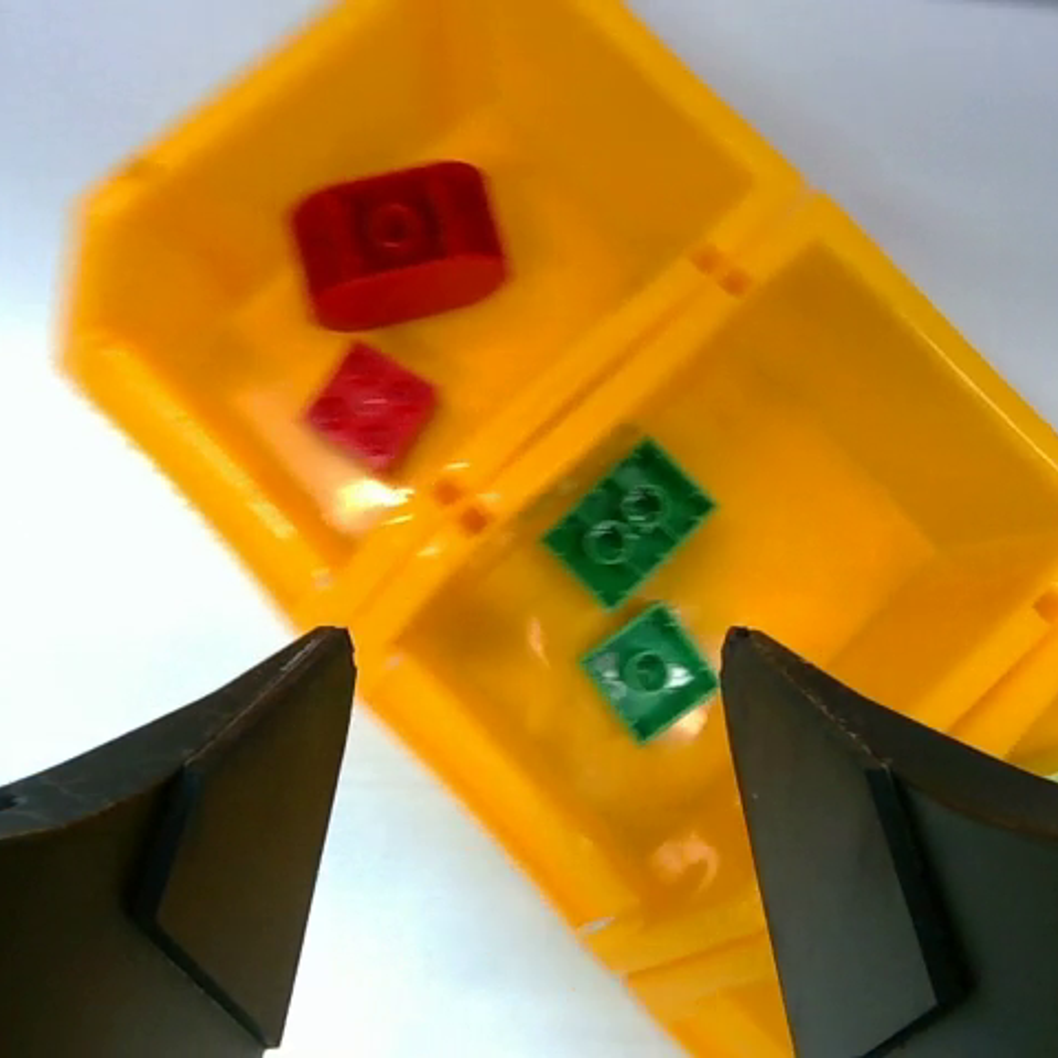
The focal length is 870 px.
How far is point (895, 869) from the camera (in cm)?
7.6
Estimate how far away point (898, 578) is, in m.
0.285
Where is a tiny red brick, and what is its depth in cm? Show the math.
Pixel: (400, 247)
Edges: (304, 270), (495, 222)
Size in the image = sqrt((495 - 304)^2 + (270 - 222)^2) = 197 px
Physical size: about 5.8 cm
Distance from the camera = focal length * physical size / size in the image = 870 * 5.8 / 197 = 25.6 cm
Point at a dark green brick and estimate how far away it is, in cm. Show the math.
Pixel: (644, 508)
Edges: (576, 576), (681, 472)
Size in the image = sqrt((681 - 576)^2 + (576 - 472)^2) = 148 px
Physical size: about 4.5 cm
Distance from the camera = focal length * physical size / size in the image = 870 * 4.5 / 148 = 26.5 cm
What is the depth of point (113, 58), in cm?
29.6
